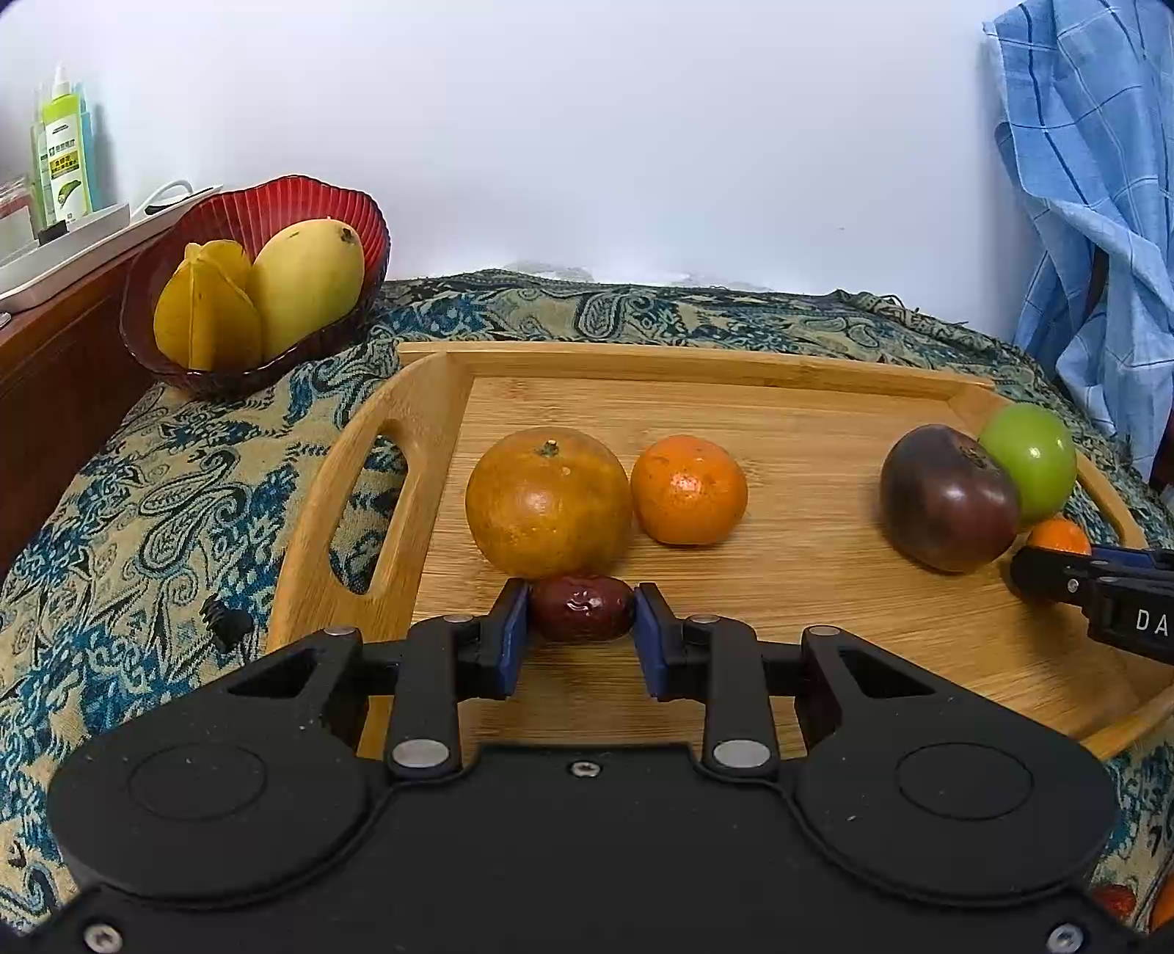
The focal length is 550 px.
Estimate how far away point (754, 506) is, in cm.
21.7
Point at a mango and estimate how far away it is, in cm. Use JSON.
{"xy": [308, 276], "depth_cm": 29.1}
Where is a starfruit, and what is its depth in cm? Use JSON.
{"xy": [208, 304], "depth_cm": 25.2}
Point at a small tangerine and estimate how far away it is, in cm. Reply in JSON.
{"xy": [689, 489], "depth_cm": 18.0}
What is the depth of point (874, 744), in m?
0.056
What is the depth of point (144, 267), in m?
0.302
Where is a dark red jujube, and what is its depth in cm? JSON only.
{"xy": [581, 608], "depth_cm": 13.9}
